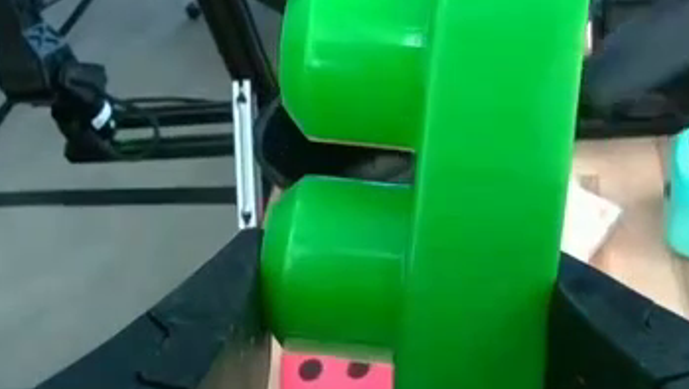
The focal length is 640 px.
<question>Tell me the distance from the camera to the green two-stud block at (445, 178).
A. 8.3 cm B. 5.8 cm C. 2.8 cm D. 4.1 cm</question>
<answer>A.</answer>
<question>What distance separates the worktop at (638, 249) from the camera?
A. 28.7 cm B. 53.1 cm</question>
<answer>B.</answer>
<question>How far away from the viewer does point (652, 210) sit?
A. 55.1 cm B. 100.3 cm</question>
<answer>A.</answer>
